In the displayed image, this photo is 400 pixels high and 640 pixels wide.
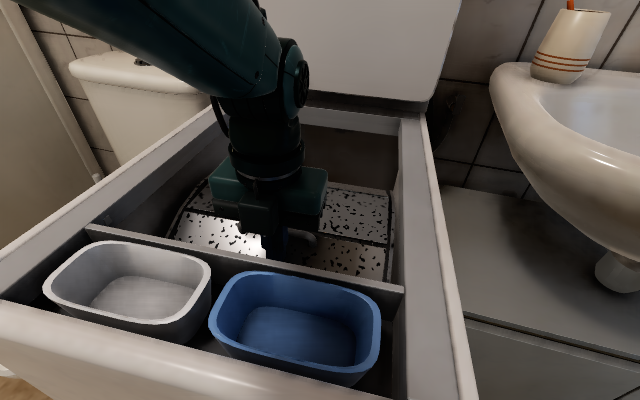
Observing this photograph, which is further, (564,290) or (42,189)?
(42,189)

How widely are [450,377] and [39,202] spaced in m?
1.31

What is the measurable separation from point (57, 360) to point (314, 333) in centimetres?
18.5

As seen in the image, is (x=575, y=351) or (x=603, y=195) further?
(x=575, y=351)

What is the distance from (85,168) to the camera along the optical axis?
3.648 ft

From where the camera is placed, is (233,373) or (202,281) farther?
(202,281)

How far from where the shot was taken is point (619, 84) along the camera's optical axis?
49.0 cm

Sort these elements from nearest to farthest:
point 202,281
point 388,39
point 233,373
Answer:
point 233,373
point 202,281
point 388,39

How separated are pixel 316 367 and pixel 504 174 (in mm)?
767

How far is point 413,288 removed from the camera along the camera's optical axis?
237 mm

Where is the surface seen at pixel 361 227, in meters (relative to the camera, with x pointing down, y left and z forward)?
(0.039, -0.059, 0.408)

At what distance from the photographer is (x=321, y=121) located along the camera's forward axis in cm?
55.3

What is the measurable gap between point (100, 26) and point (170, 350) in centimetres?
18.6

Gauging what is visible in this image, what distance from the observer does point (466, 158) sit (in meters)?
0.76

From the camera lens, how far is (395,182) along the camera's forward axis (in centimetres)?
73.4

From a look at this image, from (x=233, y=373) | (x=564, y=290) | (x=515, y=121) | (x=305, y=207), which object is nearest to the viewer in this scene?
(x=233, y=373)

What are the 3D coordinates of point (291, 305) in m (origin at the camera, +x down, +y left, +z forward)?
(0.095, 0.026, 0.259)

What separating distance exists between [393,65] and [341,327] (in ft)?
1.31

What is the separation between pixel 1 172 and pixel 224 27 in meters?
1.18

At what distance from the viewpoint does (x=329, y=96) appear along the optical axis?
54.9cm

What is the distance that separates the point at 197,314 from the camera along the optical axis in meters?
0.23

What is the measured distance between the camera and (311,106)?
54.2cm

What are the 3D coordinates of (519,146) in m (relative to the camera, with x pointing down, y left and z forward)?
(-0.067, -0.250, 0.362)
